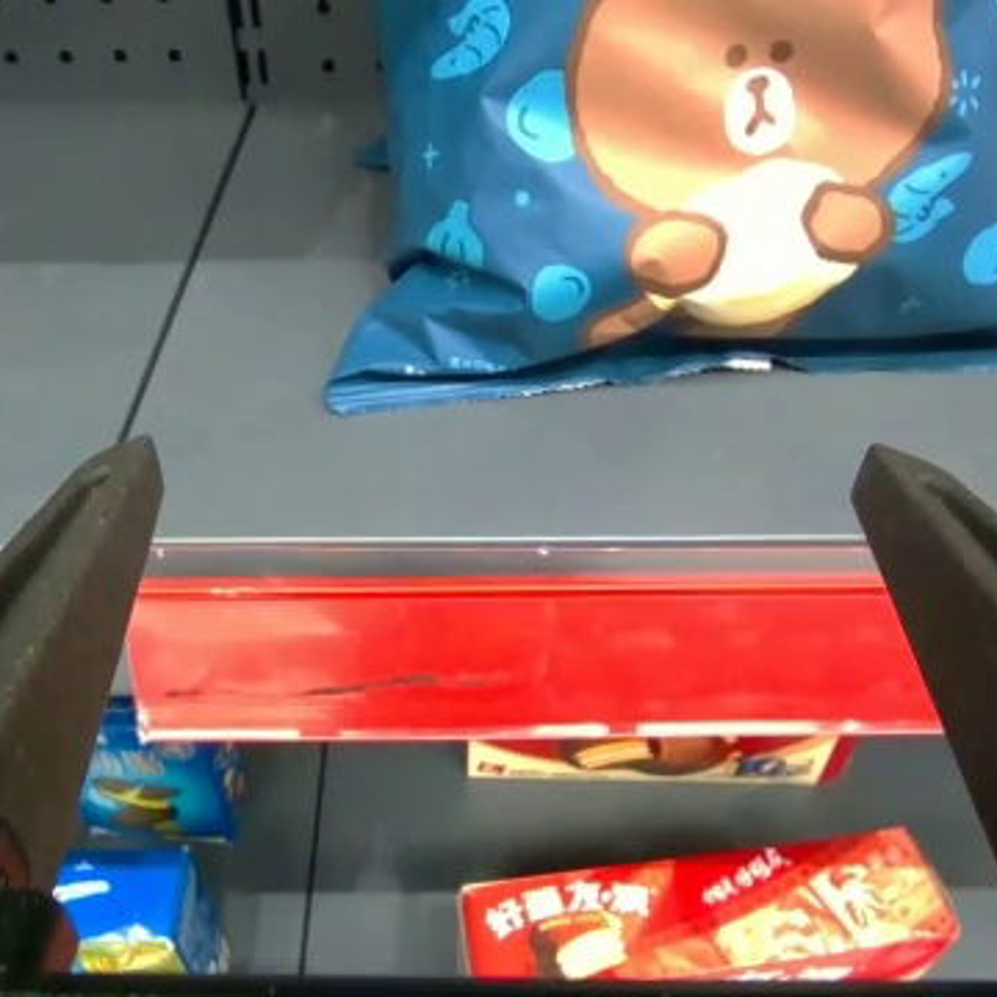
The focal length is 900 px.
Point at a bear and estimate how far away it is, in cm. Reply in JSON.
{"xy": [760, 106], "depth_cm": 21.3}
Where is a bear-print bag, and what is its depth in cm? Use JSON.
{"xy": [704, 175], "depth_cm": 22.0}
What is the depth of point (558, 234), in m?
0.224
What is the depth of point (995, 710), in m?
0.092
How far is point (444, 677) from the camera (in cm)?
21.2
